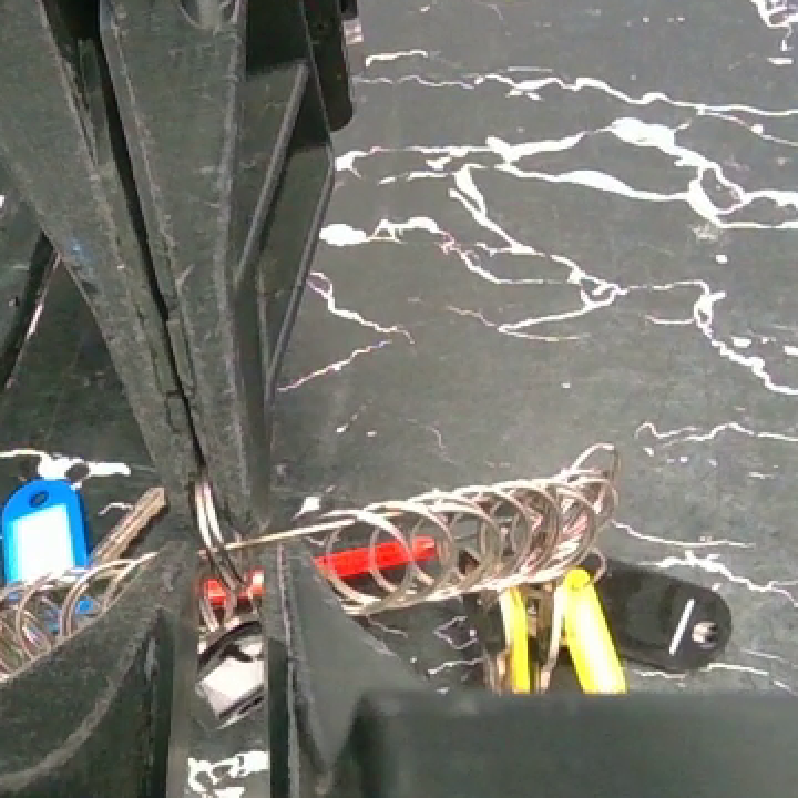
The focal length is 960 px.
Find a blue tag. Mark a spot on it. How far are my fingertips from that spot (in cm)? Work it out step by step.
Where the fingertips would meet: at (225, 560), depth ≈ 14.9 cm
Blue tag: at (43, 515), depth ≈ 25.9 cm
Ahead = object depth - fingertip depth = 25.9 - 14.9 = 11.0 cm
Right of the fingertips ≈ -5.5 cm
Down from the fingertips ≈ 0.1 cm
Straight-line distance = √(ahead² + right² + down²) = √(11.0² + (-5.5)² + 0.1²) = 12.3 cm
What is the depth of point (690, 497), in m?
0.255
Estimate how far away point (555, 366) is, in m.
0.279
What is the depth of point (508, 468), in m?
0.264
